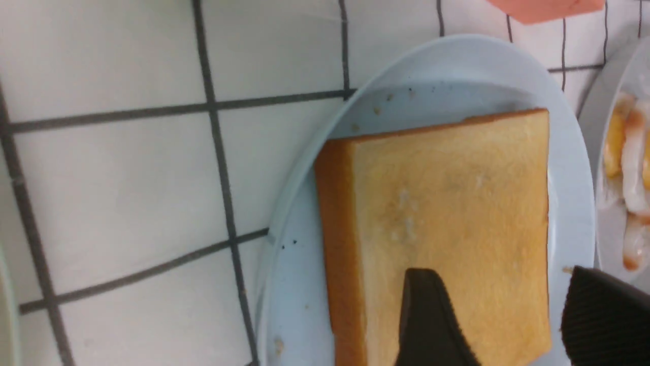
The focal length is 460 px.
Who is nearer to the camera, the slice at [498, 271] or the surface at [85, 303]? Use a full sentence.
Looking at the slice at [498, 271] and the surface at [85, 303], what sits nearer the lens is the surface at [85, 303].

Q: distance between the surface at [85, 303] and the surface at [6, 41]? Use a full sentence.
The straight-line distance between the surface at [85, 303] and the surface at [6, 41] is 6.5 centimetres.

What distance separates the surface at [6, 41] from the camera? Use a full sentence.
From the lens, the surface at [6, 41] is about 10.1 centimetres away.

camera-to-surface at [315, 235] minus camera-to-surface at [181, 59]? Use a full sentence.
The surface at [315, 235] sits deeper in the scene than the surface at [181, 59], by 3.2 centimetres.

